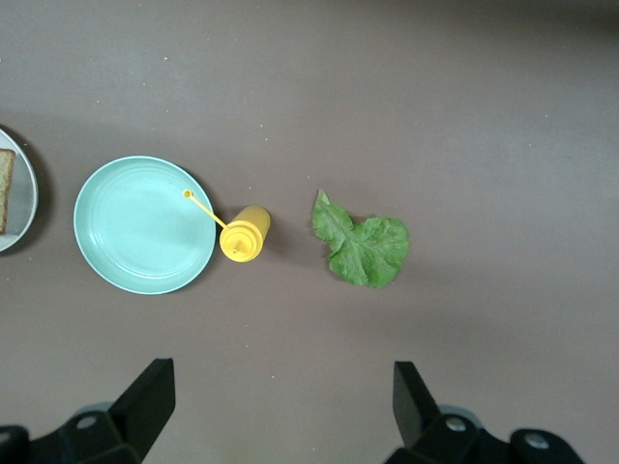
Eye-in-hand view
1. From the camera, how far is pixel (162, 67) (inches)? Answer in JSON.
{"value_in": 20.1}
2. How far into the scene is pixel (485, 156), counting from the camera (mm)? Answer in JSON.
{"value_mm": 546}
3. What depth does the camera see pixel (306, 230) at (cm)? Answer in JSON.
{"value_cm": 56.1}
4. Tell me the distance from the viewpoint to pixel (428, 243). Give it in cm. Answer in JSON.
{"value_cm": 56.9}
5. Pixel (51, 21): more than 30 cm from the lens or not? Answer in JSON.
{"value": true}
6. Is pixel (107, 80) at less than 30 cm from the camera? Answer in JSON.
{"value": false}
